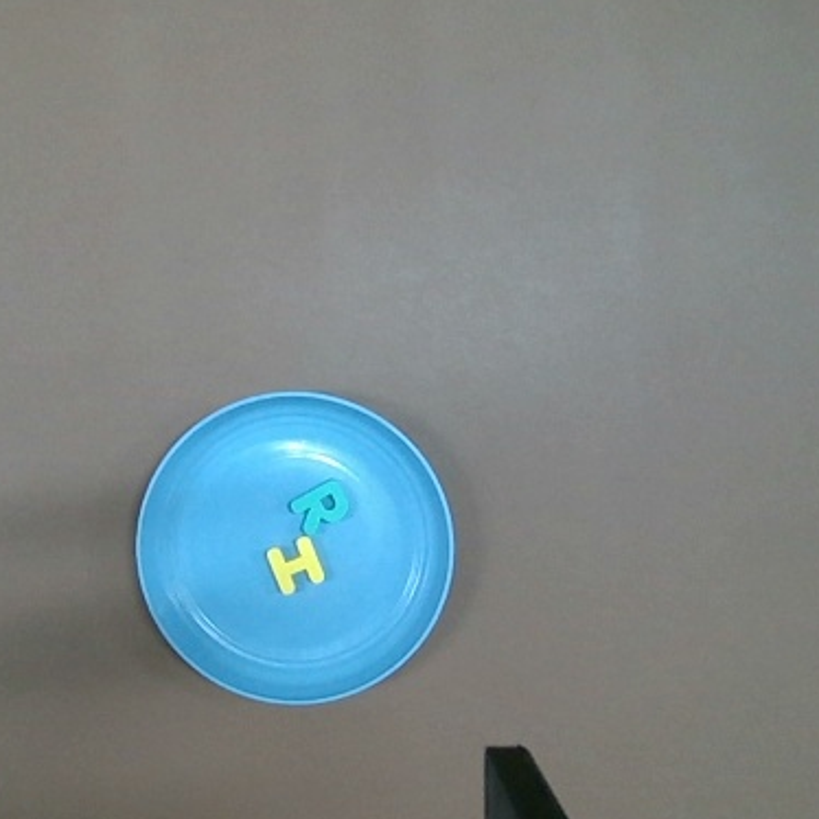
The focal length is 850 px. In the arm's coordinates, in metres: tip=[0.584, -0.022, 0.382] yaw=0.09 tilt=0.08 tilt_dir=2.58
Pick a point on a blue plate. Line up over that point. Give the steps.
Blue plate: pixel (224, 561)
Spot straight below the gripper: (307, 505)
Gap right in the picture ≈ -0.053 m
Gap up in the picture ≈ -0.036 m
Picture right, in the arm's axes = (cos(yaw), sin(yaw)) = (cos(0.09), sin(0.09)) = (0.996, 0.090)
Picture up, in the arm's axes = (-sin(yaw), cos(yaw)) = (-0.090, 0.996)
Move = gap right × picture right + gap up × picture up = -0.053 × (0.996, 0.090) + (-0.036) × (-0.090, 0.996) = (-0.050, -0.041) m
Goal = tip + move = (0.584, -0.022) + (-0.050, -0.041) = (0.534, -0.063) m
Length of the move = √((-0.050)² + (-0.041)²) = 0.065 m
Lined up to begin with (within 0.02 m)? 0.065 ≥ 0.02, so no
